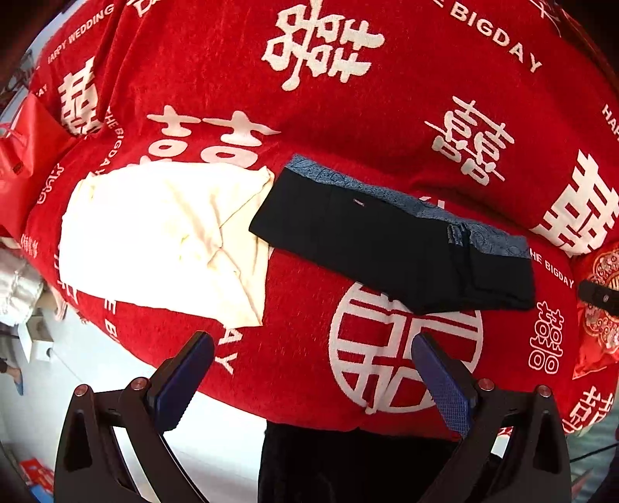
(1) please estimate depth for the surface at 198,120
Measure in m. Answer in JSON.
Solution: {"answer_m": 0.404}
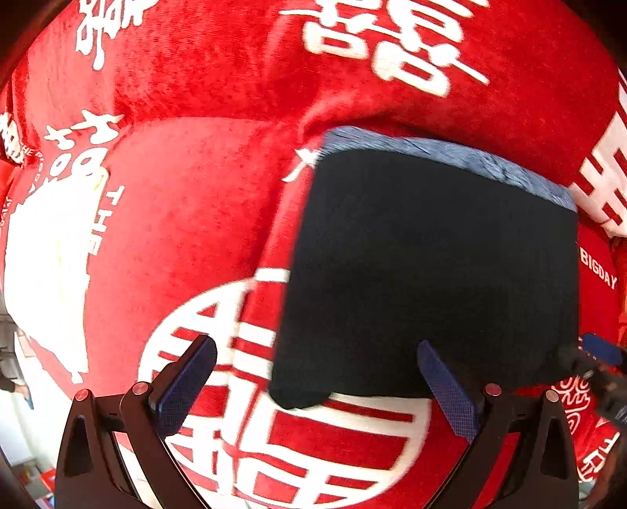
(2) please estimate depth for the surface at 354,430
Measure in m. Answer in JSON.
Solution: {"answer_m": 0.139}
